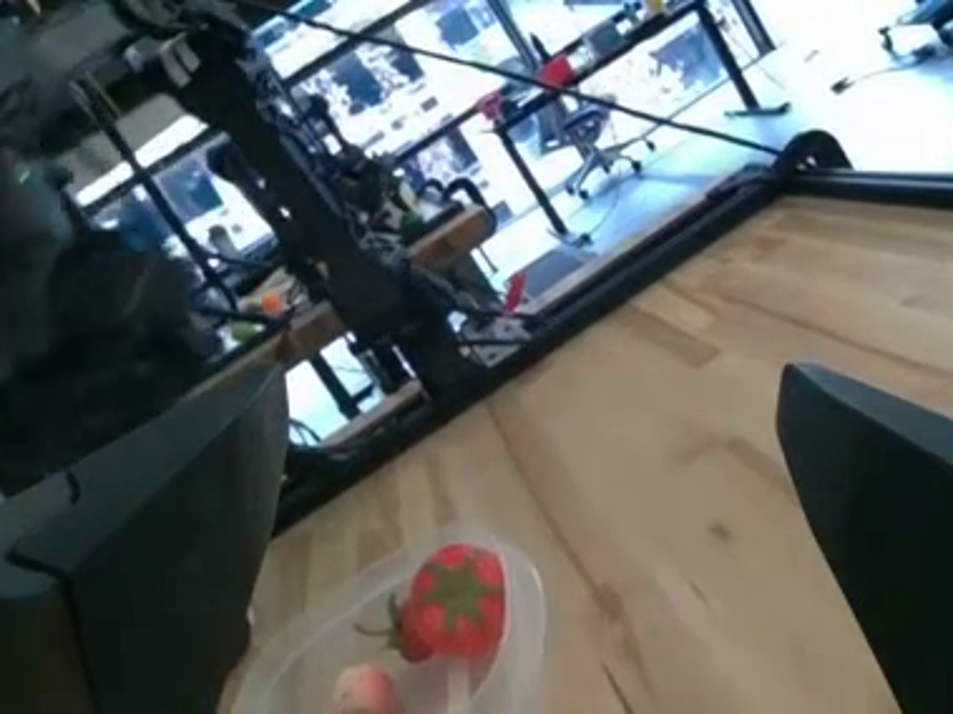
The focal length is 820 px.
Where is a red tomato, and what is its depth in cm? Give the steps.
Position in the image: (458, 587)
Endpoints: (453, 544), (453, 654)
Span in pixels = 654 - 544 = 110 px
Real span ~ 5.2 cm
Depth = focal length * real span / span in pixels = 820 * 5.2 / 110 = 38.8 cm
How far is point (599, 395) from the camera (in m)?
0.623
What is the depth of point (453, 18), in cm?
414.1
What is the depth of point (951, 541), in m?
0.075
